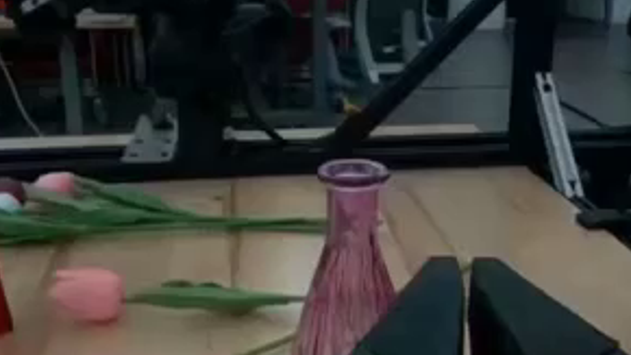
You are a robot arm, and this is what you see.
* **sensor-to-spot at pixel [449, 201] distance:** 69 centimeters
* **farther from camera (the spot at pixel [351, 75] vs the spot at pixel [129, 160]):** The spot at pixel [351, 75]
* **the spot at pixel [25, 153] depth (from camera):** 79 centimeters
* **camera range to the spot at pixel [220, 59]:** 72 centimeters
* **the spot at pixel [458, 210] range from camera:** 67 centimeters
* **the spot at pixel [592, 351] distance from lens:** 7 centimeters
